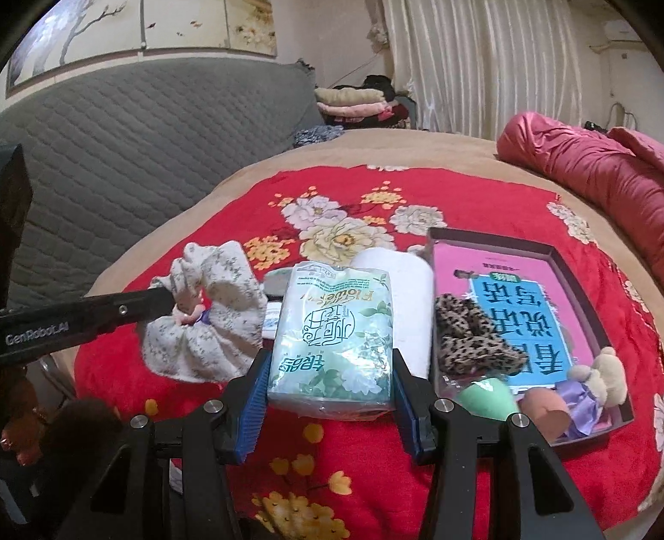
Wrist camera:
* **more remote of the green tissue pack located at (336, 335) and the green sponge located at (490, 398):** the green sponge
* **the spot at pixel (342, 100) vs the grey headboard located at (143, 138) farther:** the spot at pixel (342, 100)
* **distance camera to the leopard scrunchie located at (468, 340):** 0.197m
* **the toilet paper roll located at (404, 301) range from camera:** 0.202m
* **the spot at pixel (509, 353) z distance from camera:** 0.164m
